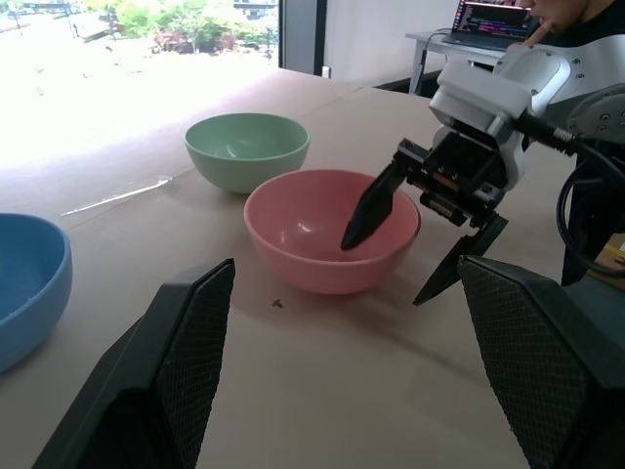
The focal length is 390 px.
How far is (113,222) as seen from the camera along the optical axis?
37.1 centimetres

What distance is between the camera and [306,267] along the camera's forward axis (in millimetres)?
250

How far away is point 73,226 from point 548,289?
40.0 centimetres

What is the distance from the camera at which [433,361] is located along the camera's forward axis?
0.248 meters

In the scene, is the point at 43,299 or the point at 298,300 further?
the point at 298,300

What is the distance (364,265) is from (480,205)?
8.4 centimetres

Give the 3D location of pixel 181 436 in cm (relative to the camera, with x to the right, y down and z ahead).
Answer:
(-2.3, 3.5, 6.6)

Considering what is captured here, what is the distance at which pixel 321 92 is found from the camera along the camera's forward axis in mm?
769

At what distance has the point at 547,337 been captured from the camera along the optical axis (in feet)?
0.218

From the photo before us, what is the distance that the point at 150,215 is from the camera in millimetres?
385

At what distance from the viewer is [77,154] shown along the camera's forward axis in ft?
1.641

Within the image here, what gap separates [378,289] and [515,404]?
0.223 meters

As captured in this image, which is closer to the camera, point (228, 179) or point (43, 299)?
point (43, 299)

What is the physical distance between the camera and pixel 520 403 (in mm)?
73

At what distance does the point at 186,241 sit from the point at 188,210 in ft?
0.184

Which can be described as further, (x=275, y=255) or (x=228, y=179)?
(x=228, y=179)

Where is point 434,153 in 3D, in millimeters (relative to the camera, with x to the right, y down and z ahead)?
(76, -51, 240)

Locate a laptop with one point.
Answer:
(493, 20)
